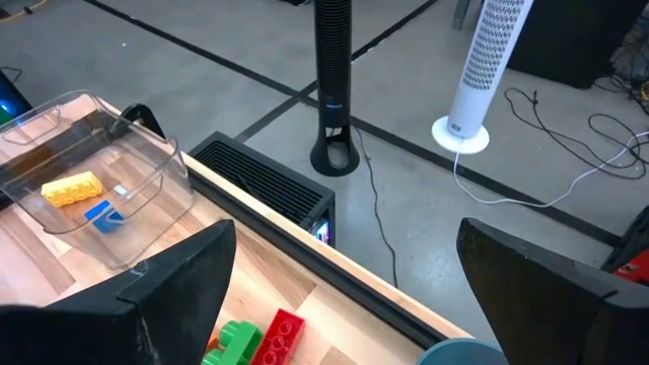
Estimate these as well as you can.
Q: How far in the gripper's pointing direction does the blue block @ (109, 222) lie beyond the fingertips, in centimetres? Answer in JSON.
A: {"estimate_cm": 22.5}
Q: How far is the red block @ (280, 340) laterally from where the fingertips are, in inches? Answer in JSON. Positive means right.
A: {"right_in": -2.2}
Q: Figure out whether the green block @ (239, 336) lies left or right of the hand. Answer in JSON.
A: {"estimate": "left"}
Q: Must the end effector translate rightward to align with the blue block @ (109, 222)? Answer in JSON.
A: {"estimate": false}
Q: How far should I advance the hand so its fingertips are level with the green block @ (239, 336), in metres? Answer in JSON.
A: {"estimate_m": 0.160}
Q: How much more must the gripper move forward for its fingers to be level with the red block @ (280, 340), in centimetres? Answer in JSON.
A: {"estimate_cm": 16.4}
